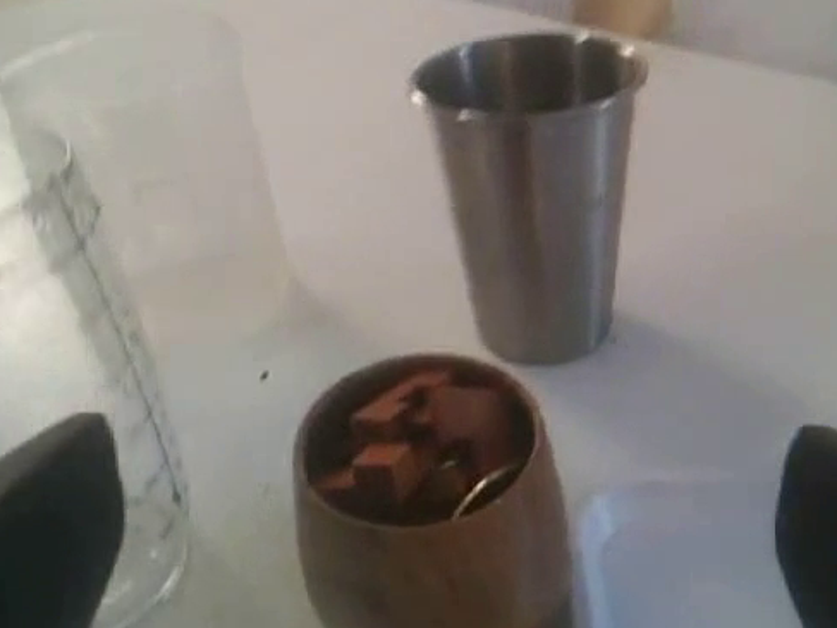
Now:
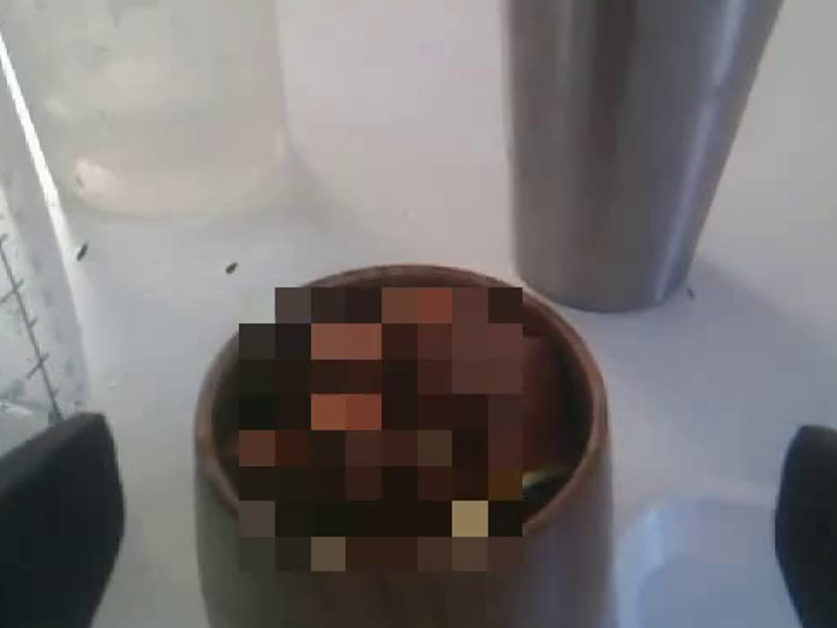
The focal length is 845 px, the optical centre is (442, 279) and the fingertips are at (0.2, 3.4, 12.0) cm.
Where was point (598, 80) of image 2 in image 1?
[516, 210]
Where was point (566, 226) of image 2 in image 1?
[512, 308]
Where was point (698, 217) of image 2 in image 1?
[609, 285]
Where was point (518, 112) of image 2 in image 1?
[463, 236]
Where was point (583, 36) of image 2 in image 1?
[499, 187]
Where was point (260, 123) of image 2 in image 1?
[267, 261]
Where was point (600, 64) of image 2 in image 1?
[515, 201]
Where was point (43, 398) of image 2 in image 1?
[169, 484]
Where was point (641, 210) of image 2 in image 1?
[564, 289]
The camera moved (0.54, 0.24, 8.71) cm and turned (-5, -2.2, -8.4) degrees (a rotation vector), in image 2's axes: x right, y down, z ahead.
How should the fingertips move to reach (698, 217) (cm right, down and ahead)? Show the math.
In image 1: (609, 285)
Lens distortion: small
Corrected for the turn = (609, 285) rotated by (5, 2.2, 8.4) degrees = (646, 238)
Shift in x = 646 - 698 = -52 px
Pixels from centre = 646 - 442 = 204 px
Depth = (focal length · move right - pixels from centre · move ahead) / shift = (845 · 0.54 - 204 · 8.71) / (-52) = (456.3 - 1776.84) / (-52) = -1320.54 / (-52) = 25.4 cm
Right of the camera = (x - centre x) · depth / focal length = (698 - 442) · 25.4 / 845 = 7.7 cm
Down from the camera = (y - centre y) · depth / focal length = (217 - 279) · 25.4 / 845 = -1.9 cm
From the fingertips = (right, down, depth) - fingertips = (7.7, -1.9, 25.4) - (0.2, 3.4, 12.0) = (7.5, -5.3, 13.4) cm
If I closed now, would that point be between the fingertips? no
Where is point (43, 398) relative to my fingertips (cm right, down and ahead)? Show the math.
In image 1: (169, 484)
Lens distortion: small
Corrected for the turn = (169, 484) rotated by (5, 2.2, 8.4) degrees = (187, 367)
Shift in x = 187 - 43 = 144 px
Pixels from centre = 187 - 442 = -255 px
Depth = (focal length · move right - pixels from centre · move ahead) / shift = (845 · 0.54 - (-255) · 8.71) / 144 = (456.3 - (-2221.05)) / 144 = 2677.35 / 144 = 18.6 cm
Right of the camera = (x - centre x) · depth / focal length = (43 - 442) · 18.6 / 845 = -8.8 cm
Down from the camera = (y - centre y) · depth / focal length = (398 - 279) · 18.6 / 845 = 2.6 cm
From the fingertips = (right, down, depth) - fingertips = (-8.8, 2.6, 18.6) - (0.2, 3.4, 12.0) = (-9.0, -0.8, 6.6) cm
If I closed now, would that point be between the fingertips? no
